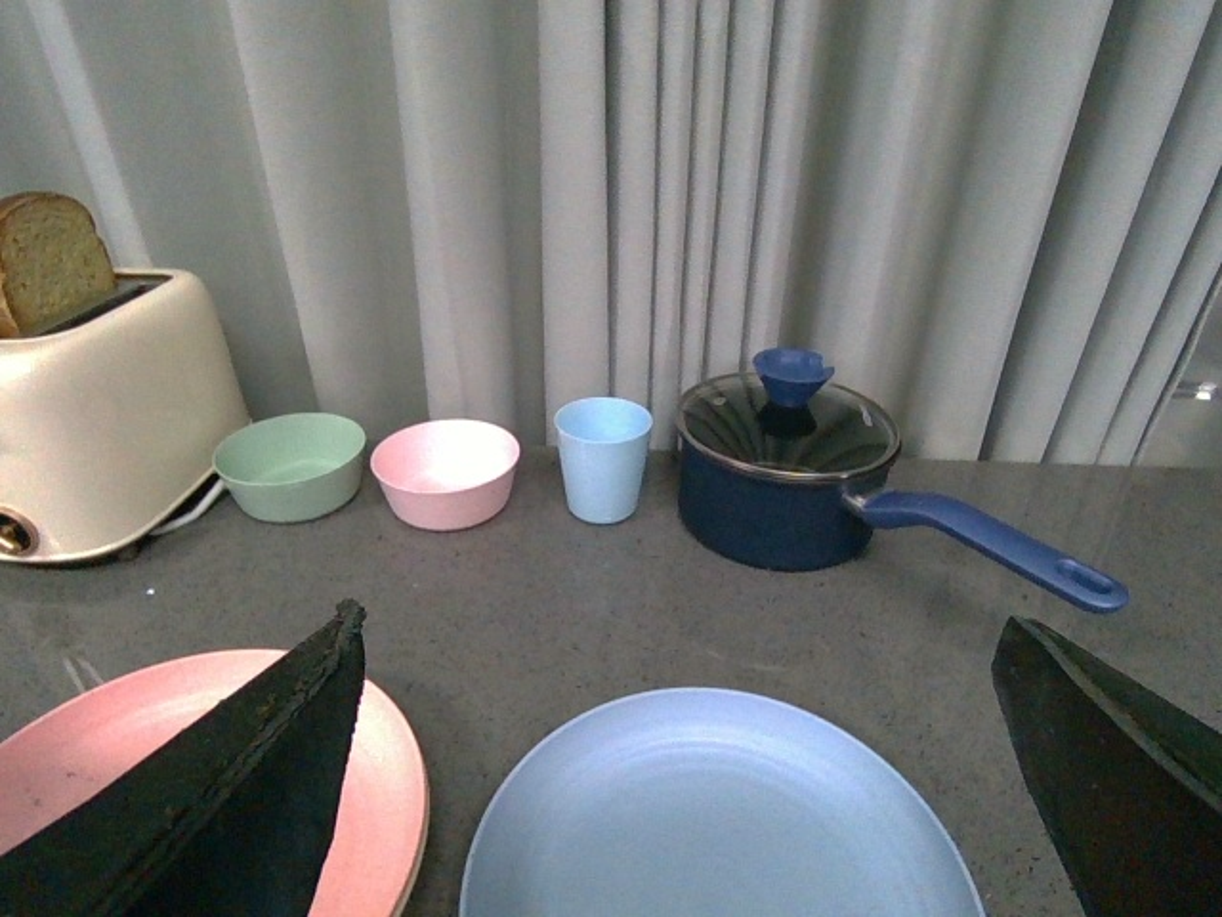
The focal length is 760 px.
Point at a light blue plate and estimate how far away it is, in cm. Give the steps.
Position in the image: (680, 801)
Opposite edges: (491, 802), (925, 802)
Apparent size = 925 - 491 = 434 px
Physical size ≈ 20.8 cm
Depth = focal length · physical size / apparent size = 760 · 20.8 / 434 = 36.4 cm
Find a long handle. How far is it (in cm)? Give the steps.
Position in the image: (1066, 577)
Opposite edges: (868, 495), (1128, 596)
Apparent size = √((1128 - 868)² + (596 - 495)²) = 279 px
Physical size ≈ 16.3 cm
Depth = focal length · physical size / apparent size = 760 · 16.3 / 279 = 44.4 cm
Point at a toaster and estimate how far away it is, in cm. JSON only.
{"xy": [121, 400], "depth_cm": 53.4}
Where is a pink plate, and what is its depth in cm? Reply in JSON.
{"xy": [69, 753], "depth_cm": 38.1}
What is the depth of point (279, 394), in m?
0.76
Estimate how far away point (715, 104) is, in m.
0.56
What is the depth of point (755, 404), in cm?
59.8
